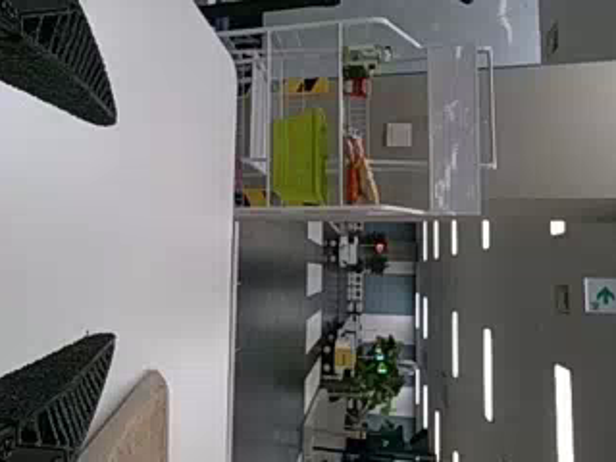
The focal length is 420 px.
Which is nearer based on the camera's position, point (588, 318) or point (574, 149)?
point (574, 149)

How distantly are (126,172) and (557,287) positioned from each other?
4355mm

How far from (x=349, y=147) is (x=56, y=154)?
131.3 centimetres

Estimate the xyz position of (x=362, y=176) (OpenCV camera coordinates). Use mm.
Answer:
(196, -200, 1533)

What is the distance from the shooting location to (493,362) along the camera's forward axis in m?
5.902

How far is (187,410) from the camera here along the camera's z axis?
0.521 metres

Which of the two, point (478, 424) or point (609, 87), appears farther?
point (478, 424)

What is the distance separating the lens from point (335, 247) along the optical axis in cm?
990.3

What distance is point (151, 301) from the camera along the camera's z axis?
436 millimetres

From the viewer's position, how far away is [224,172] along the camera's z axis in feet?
2.139

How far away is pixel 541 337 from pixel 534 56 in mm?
3005

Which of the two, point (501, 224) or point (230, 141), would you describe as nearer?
point (230, 141)

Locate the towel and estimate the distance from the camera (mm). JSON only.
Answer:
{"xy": [137, 428], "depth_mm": 374}

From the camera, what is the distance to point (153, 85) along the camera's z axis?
43.7 centimetres

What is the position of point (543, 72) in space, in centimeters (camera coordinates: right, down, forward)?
(116.5, -78.8, 212.4)

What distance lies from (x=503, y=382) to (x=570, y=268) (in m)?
2.428

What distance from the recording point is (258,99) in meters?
2.011

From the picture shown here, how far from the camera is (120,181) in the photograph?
38.0 centimetres
